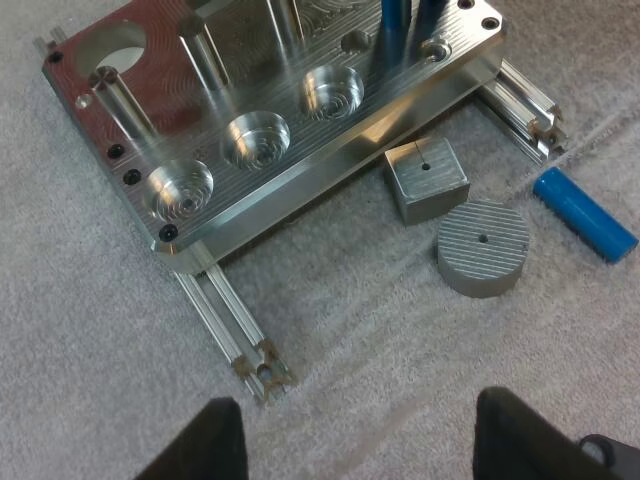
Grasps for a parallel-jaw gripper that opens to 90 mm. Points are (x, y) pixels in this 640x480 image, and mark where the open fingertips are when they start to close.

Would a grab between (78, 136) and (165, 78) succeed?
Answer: Yes

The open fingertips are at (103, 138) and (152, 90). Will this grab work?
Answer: Yes

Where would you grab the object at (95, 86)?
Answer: [[98, 130], [155, 94]]

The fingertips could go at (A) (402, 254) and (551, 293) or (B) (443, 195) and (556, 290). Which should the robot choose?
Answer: A

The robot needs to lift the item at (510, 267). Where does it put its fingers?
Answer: [[418, 243], [542, 265]]

